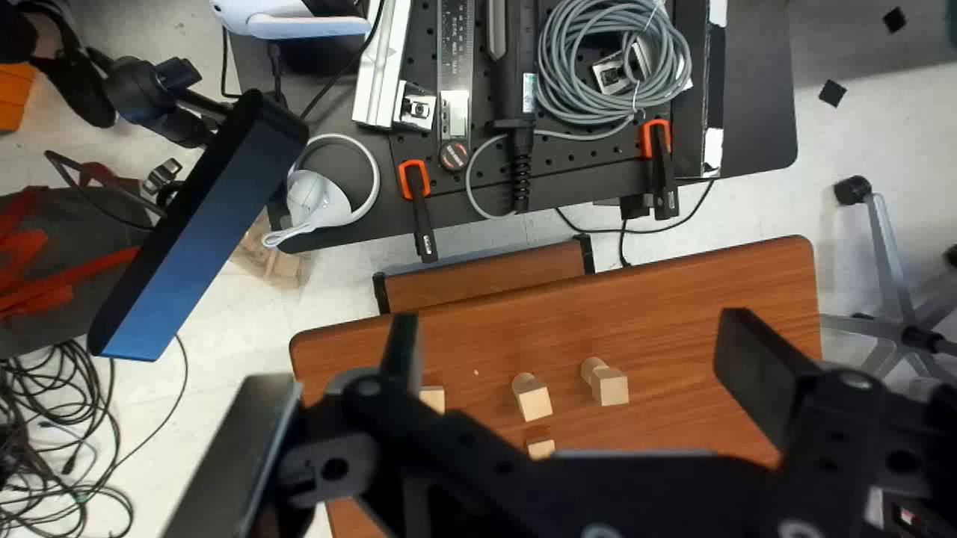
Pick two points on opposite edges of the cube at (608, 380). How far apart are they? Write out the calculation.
Actual size ≈ 3.9 cm
Endpoints: (608, 367), (610, 405)
Apparent size = √((610 - 608)² + (405 - 367)²) = 38 px
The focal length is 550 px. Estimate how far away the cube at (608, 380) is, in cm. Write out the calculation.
Distance from the camera = focal length · actual size / apparent size = 550 · 3.9 / 38 = 56.4 cm
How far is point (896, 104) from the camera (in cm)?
144.2
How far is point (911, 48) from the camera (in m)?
1.42
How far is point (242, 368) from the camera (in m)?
1.36
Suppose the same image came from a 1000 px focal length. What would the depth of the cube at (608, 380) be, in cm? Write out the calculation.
Distance from the camera = focal length · actual size / apparent size = 1000 · 3.9 / 38 = 102.6 cm
